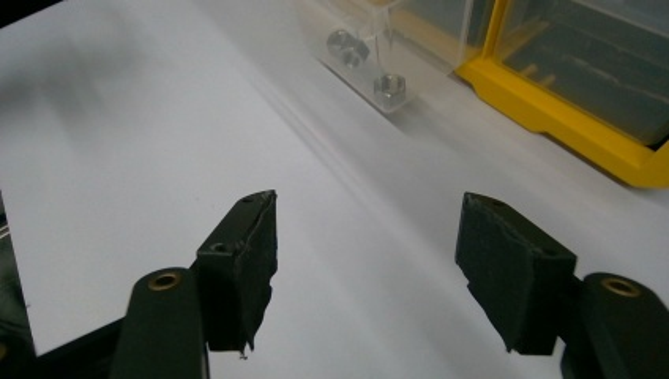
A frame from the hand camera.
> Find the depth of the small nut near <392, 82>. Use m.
0.233
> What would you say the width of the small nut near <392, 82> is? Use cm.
2.1
